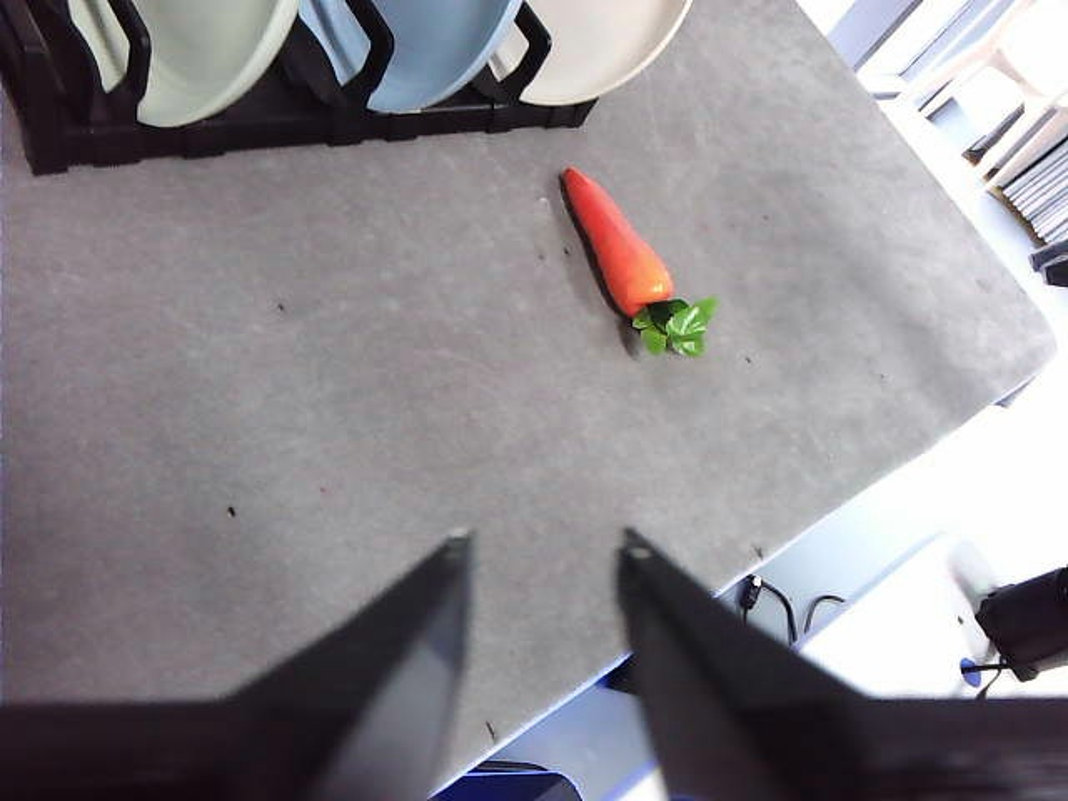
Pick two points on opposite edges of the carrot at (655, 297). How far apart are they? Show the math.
True size: about 13.8 cm
Endpoints: (575, 219), (704, 345)
Apparent size = sqrt((704 - 575)^2 + (345 - 219)^2) = 180 px
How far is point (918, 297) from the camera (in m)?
0.767
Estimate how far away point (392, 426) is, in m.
0.416
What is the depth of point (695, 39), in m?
0.814
